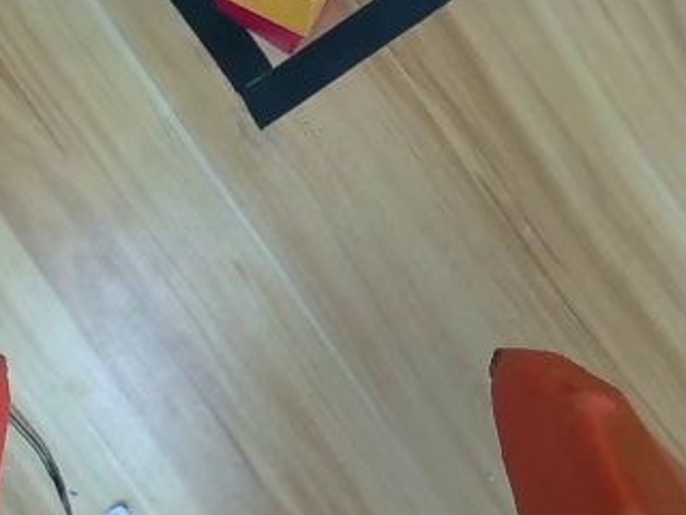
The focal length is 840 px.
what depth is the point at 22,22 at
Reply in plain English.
Depth: 37.6 cm.
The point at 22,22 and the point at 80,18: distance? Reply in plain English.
Straight line: 2.7 cm.
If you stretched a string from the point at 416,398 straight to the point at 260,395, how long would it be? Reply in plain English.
Best guess: 7.1 cm.
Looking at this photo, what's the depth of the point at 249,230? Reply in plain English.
It's roughly 38.1 cm from the lens.
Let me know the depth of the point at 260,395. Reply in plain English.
About 37.8 cm.
